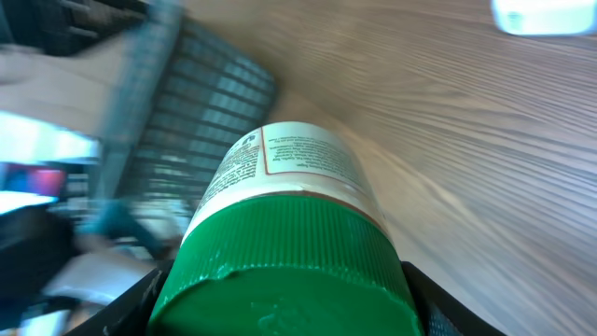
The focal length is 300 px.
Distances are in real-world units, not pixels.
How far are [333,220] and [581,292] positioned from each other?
0.347 m

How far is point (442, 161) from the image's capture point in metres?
0.399

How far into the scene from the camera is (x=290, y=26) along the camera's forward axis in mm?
729

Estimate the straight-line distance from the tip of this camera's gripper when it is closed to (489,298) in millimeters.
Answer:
336

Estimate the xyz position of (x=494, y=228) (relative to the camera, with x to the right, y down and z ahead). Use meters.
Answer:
(0.226, 0.070, 0.340)

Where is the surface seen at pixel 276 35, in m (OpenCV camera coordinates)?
(-0.049, -0.335, 0.768)

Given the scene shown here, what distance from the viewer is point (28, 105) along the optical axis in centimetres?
83.0

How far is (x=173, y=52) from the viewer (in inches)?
19.82

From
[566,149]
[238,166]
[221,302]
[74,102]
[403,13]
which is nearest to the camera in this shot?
[221,302]

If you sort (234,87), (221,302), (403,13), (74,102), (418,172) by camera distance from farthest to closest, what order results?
(74,102)
(234,87)
(403,13)
(418,172)
(221,302)

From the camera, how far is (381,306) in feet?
0.210

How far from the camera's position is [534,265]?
1.012ft

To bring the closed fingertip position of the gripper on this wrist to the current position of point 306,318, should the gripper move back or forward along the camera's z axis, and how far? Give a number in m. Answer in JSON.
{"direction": "back", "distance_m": 0.030}

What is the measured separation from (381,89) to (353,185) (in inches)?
17.54

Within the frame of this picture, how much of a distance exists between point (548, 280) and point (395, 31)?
40.4 cm

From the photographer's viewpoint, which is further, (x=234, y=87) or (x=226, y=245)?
(x=234, y=87)

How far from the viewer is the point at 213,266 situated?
0.209 ft

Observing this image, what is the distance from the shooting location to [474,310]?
1.108 feet

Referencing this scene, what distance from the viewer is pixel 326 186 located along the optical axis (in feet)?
0.274

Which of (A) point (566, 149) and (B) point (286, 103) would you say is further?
(B) point (286, 103)

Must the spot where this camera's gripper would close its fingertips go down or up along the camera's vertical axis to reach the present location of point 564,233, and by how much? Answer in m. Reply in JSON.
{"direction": "down", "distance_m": 0.032}

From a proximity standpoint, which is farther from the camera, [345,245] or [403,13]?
[403,13]

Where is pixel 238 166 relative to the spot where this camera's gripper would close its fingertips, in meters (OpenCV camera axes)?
(-0.018, -0.035, 0.002)

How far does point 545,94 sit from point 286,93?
0.466 metres

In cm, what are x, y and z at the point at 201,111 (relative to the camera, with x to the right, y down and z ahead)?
(-18.8, -11.0, 60.0)

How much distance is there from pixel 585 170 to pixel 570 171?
0.035 feet
